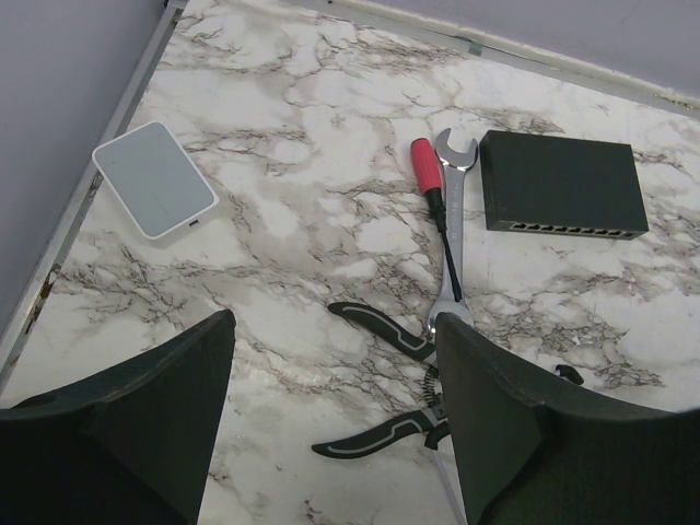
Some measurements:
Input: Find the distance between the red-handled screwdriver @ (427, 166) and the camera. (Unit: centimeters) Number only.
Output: 41.6
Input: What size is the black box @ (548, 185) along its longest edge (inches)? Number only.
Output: 6.3
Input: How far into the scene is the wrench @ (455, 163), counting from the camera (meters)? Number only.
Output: 0.432
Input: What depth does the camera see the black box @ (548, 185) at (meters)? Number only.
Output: 0.416
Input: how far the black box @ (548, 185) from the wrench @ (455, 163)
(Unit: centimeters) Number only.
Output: 9.2
